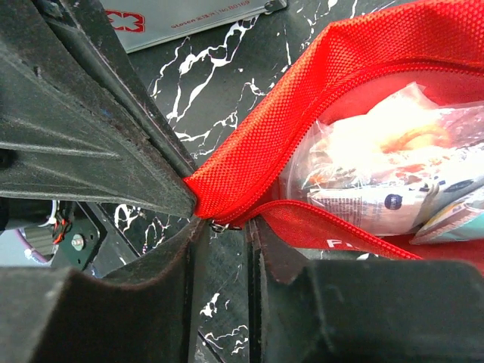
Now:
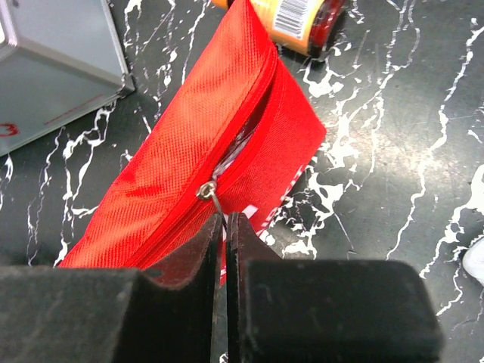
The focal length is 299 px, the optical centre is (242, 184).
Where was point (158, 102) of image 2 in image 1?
[311, 27]
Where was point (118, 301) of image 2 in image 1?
on the gripper
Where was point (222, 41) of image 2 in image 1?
out of view
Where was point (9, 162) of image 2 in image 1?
hidden
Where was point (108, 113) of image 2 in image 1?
[244, 29]
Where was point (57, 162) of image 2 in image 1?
[170, 76]
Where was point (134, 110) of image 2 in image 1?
[278, 32]
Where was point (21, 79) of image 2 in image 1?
out of view
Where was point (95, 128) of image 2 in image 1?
[224, 45]
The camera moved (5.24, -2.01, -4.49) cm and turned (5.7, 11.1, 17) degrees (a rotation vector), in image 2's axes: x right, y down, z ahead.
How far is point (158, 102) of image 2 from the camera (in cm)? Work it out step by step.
In image 1: (311, 27)
Lens distortion: small
Without the rotation = (311, 27) rotated by (-5.7, -11.1, -17) degrees = (209, 60)
Parallax in x = 209 - 158 = 51 px
Pixels from centre = 209 - 242 = -33 px
Depth = (focal length × move right - pixels from centre × move ahead) / parallax = (299 × 5.24 - (-33) × (-4.49)) / 51 = (1566.76 - 148.17) / 51 = 1418.59 / 51 = 27.8 cm
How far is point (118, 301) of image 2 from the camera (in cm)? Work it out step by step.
In image 1: it moves with the camera, so can't triangulate
Depth by eye ≈ 3.1 cm
